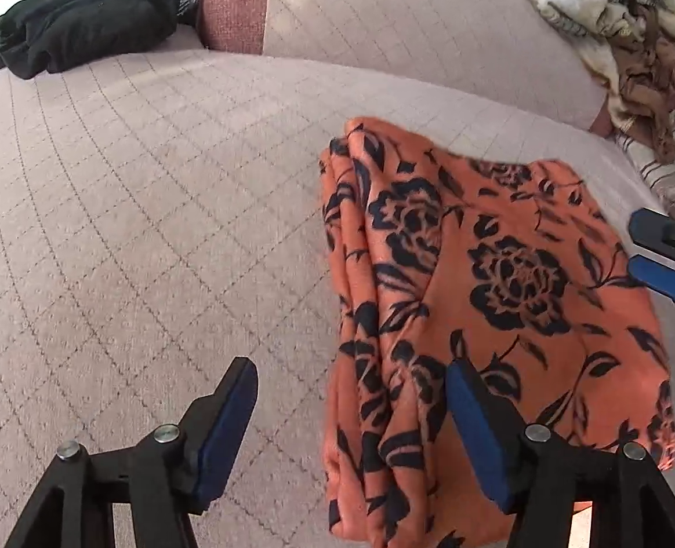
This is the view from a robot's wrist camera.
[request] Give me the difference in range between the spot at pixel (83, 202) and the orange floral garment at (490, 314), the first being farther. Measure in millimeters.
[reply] Roughly 25 mm.
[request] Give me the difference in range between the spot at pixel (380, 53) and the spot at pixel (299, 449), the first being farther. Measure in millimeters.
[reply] Roughly 288 mm.
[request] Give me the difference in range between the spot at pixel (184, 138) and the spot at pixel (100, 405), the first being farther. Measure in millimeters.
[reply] Roughly 104 mm.
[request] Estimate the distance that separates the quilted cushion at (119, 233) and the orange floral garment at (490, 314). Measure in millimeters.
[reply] About 197 mm apart.
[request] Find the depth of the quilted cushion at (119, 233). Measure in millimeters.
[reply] Looks like 171 mm.
